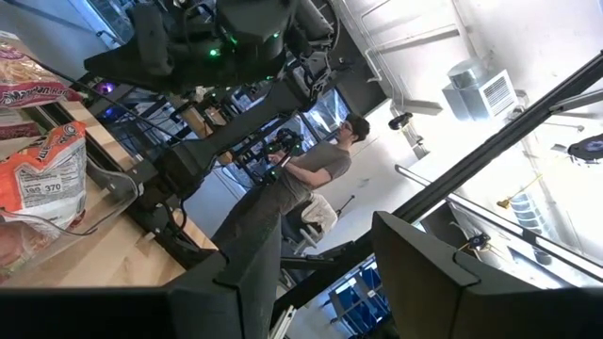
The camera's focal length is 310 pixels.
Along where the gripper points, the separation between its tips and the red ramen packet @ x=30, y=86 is 8.5 inches.
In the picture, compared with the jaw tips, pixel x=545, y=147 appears higher.
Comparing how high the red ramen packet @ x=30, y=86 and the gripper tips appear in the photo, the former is higher.
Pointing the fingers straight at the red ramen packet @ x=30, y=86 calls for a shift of 11.2 inches left and 1.3 inches up.
